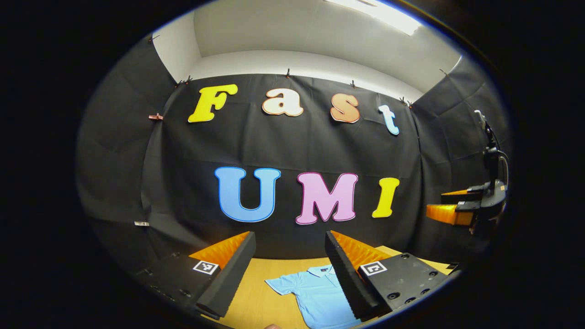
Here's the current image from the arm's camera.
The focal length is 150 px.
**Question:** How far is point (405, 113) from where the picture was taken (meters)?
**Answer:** 0.957 m

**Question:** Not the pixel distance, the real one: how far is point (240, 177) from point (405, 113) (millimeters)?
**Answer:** 1423 mm

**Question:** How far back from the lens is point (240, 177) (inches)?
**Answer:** 27.0 in

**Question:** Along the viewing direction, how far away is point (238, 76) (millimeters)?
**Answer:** 775 mm

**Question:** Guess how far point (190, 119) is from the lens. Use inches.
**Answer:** 25.8 in

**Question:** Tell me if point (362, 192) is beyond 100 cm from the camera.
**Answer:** No

